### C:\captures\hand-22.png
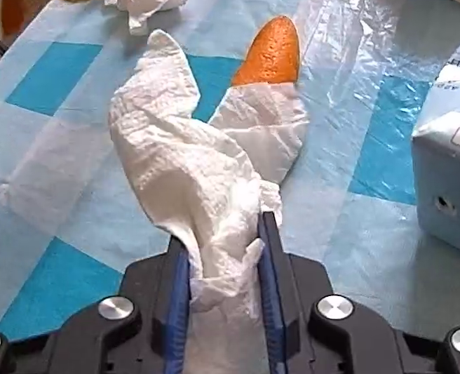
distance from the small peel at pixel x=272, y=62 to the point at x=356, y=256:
0.083 meters
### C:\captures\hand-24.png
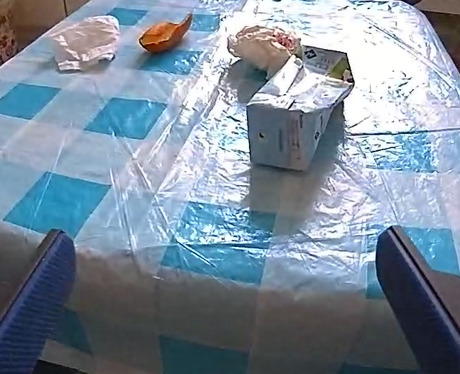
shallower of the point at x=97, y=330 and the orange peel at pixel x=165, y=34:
the point at x=97, y=330
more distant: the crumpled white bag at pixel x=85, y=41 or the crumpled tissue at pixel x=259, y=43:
the crumpled white bag
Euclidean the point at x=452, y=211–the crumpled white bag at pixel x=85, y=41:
0.399 meters
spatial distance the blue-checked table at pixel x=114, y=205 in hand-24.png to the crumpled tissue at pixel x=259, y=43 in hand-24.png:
0.207 meters
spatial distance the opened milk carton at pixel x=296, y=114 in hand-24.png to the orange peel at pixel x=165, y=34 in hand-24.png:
0.244 meters
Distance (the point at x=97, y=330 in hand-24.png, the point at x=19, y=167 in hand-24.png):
0.132 meters
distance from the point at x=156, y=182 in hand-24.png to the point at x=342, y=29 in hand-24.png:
0.338 meters
